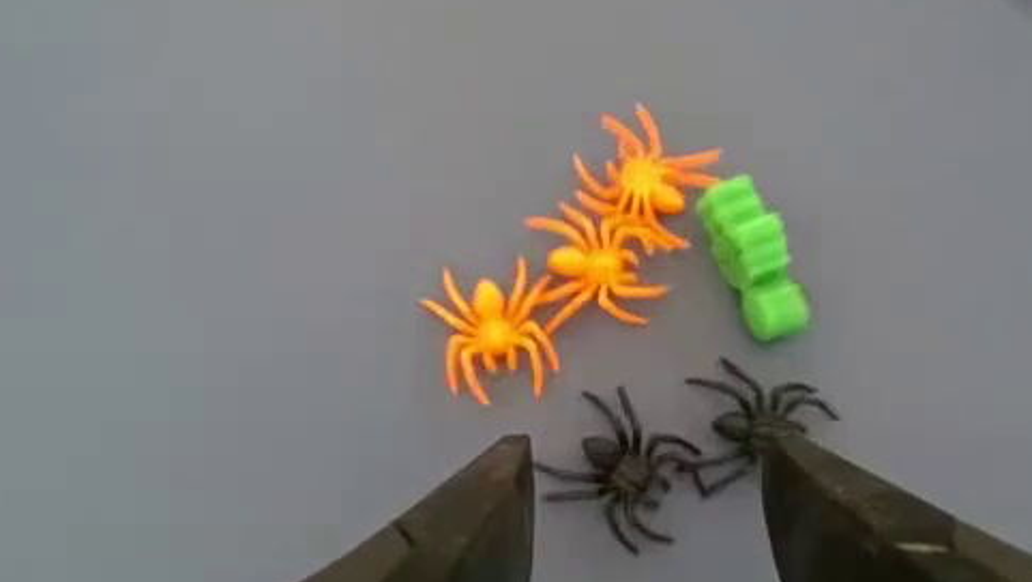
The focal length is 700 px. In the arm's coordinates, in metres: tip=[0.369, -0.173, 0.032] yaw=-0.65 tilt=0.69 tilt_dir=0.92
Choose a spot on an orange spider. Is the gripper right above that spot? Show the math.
Orange spider: at (492, 321)
Where the gripper would land: (631, 507)
Offset right in the image: about -0.030 m
Offset up in the image: about 0.039 m
Image right, in the arm's axes = (cos(yaw), sin(yaw)) = (cos(-0.65), sin(-0.65)) = (0.796, -0.605)
Image up, in the arm's axes = (-sin(yaw), cos(yaw)) = (0.605, 0.796)
Move = offset right * image right + offset up * image up = -0.030 * (0.796, -0.605) + 0.039 * (0.605, 0.796) = (0.000, 0.049) m
Goal = tip + move = (0.369, -0.173) + (0.000, 0.049) = (0.369, -0.124) m
Distance to move = sqrt(0.000^2 + 0.049^2) = 0.049 m
Lined up (within 0.02 m)? 0.049 >= 0.02, so no
